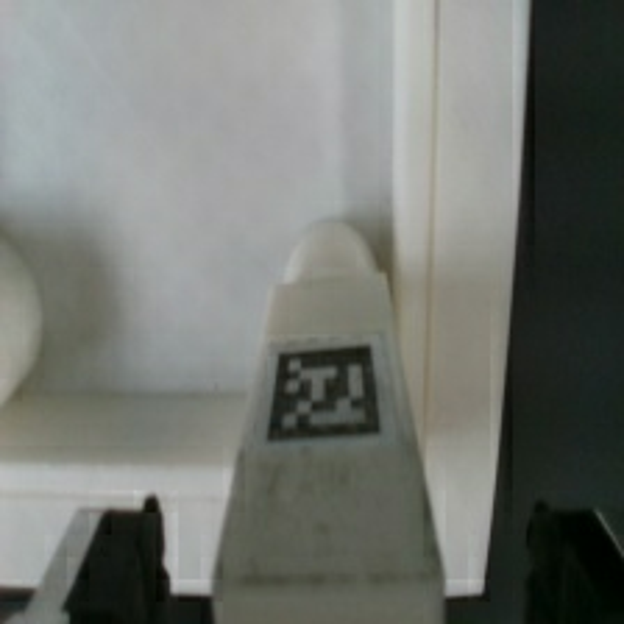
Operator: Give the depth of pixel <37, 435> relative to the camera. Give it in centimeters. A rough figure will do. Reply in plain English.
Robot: It's about 14 cm away.
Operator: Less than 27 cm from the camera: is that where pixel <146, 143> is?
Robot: yes
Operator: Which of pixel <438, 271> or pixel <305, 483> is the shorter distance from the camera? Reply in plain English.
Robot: Pixel <305, 483>, I think.
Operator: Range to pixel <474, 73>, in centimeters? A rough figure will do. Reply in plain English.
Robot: About 11 cm.
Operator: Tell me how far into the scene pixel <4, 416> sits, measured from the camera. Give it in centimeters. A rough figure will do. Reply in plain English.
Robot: Around 15 cm.
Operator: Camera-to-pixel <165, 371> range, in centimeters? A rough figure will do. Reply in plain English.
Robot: Somewhere near 15 cm.
